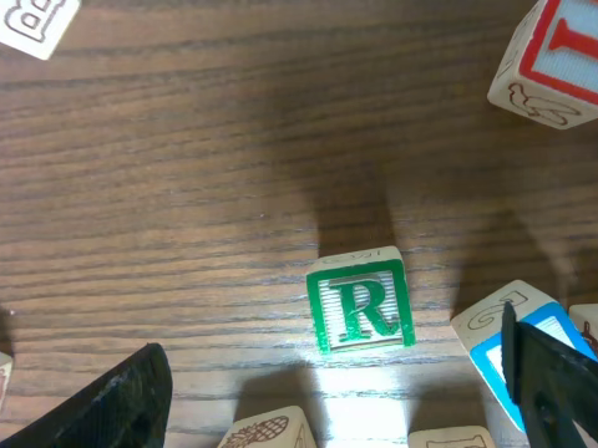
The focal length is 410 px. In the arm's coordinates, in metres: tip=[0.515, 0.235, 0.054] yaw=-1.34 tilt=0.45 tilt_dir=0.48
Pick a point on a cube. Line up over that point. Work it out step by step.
Cube: pixel (359, 298)
Spot straight below the gripper: (337, 337)
Error right in the image ≈ 0.007 m
Error up in the image ≈ 0.013 m
Image right, in the arm's axes = (cos(yaw), sin(yaw)) = (cos(-1.34), sin(-1.34)) = (0.229, -0.973)
Image up, in the arm's axes = (-sin(yaw), cos(yaw)) = (0.973, 0.229)
Move = error right × image right + error up × image up = 0.007 × (0.229, -0.973) + 0.013 × (0.973, 0.229) = (0.014, -0.004) m
Goal = tip + move = (0.515, 0.235) + (0.014, -0.004) = (0.529, 0.231) m
Length of the move = √(0.014² + (-0.004)²) = 0.015 m
Lined up to begin with (within 0.02 m)? 0.015 < 0.02, so yes
